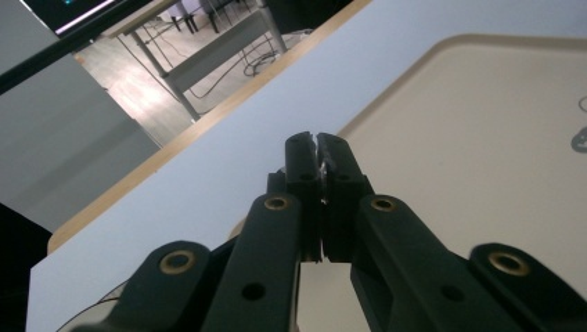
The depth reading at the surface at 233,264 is 2 inches.
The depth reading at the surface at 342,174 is 4 inches.
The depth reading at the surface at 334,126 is 14 inches.
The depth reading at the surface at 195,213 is 14 inches.
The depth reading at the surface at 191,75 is 77 inches.
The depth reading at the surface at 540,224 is 8 inches.
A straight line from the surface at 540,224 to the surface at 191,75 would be 80 inches long.
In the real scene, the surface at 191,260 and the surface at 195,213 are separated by 12 inches, point to point.
